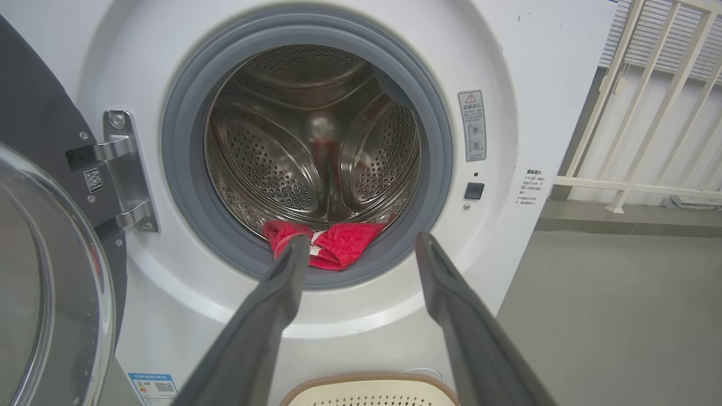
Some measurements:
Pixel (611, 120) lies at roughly 1358 millimetres from the camera.
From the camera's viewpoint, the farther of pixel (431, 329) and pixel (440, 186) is pixel (431, 329).
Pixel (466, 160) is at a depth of 339 millimetres.
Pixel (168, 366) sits 422 millimetres from the camera.
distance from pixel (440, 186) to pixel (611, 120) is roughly 1628 millimetres
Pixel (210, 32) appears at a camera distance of 251 millimetres.
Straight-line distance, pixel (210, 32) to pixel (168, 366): 472 millimetres.
